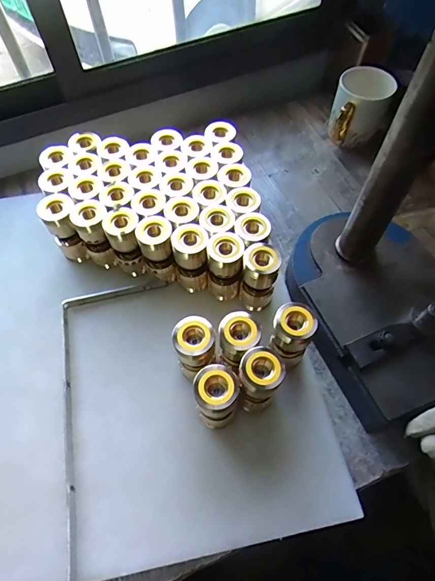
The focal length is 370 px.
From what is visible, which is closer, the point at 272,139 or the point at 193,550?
the point at 193,550

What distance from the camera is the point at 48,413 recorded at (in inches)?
15.95

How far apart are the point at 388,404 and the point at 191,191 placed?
31.9 centimetres

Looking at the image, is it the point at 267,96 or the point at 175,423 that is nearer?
the point at 175,423

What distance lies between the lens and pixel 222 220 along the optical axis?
1.432ft

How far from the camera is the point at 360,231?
1.364 feet

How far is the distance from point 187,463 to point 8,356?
24.6 centimetres

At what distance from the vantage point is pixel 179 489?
37.5 centimetres

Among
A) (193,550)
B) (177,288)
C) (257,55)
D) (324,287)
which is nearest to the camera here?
(193,550)

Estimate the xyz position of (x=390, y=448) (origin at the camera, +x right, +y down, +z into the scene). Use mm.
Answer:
(183, 167, 393)

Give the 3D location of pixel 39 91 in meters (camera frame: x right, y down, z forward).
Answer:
(-0.255, -0.285, 0.532)

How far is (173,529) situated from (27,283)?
34.8 cm

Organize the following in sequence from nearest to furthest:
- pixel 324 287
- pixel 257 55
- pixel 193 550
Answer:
1. pixel 193 550
2. pixel 324 287
3. pixel 257 55

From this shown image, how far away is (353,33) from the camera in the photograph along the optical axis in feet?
1.925

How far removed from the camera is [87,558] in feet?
1.095

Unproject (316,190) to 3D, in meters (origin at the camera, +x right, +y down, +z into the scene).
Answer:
(0.153, -0.155, 0.573)

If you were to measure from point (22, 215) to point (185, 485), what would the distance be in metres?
0.432

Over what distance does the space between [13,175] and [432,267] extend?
659 mm

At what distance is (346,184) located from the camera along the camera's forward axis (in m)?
0.578

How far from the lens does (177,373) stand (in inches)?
17.12

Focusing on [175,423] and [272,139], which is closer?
[175,423]

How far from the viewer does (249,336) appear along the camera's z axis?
1.154 feet

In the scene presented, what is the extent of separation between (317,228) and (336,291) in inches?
3.67
